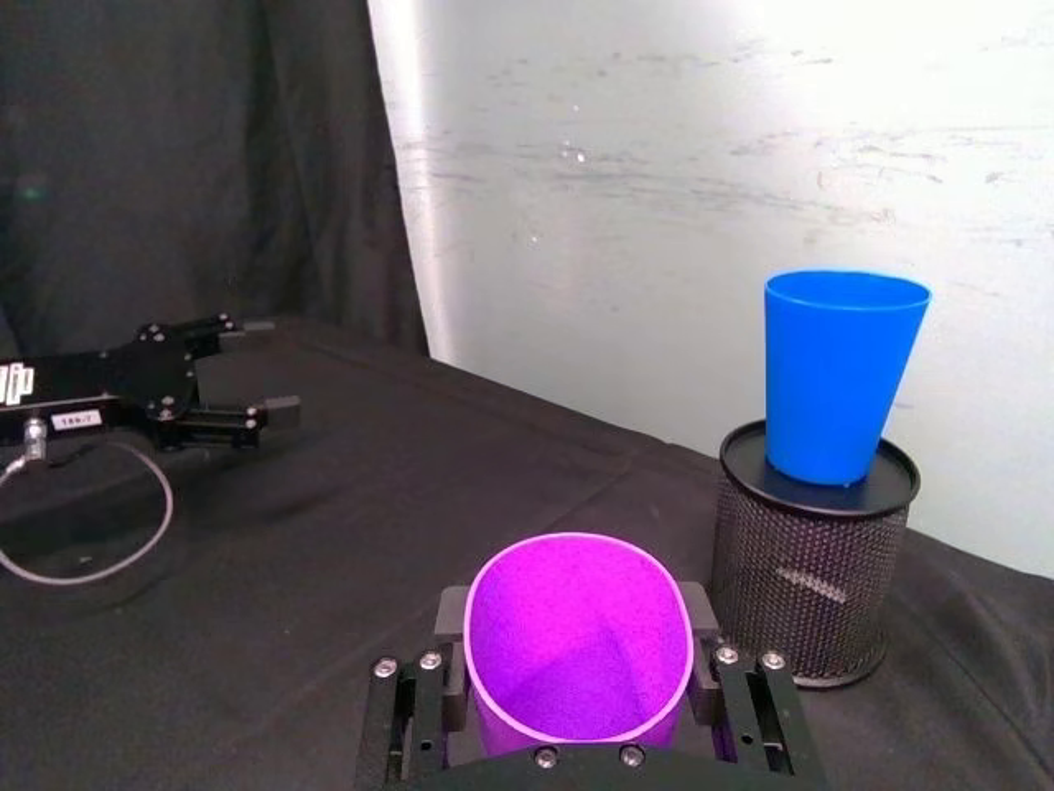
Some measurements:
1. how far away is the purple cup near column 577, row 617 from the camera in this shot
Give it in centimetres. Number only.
16.6
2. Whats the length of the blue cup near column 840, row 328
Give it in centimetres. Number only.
9.4
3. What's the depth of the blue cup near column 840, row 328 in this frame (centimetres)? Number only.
23.9
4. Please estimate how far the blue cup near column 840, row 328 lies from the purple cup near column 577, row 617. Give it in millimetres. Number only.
151
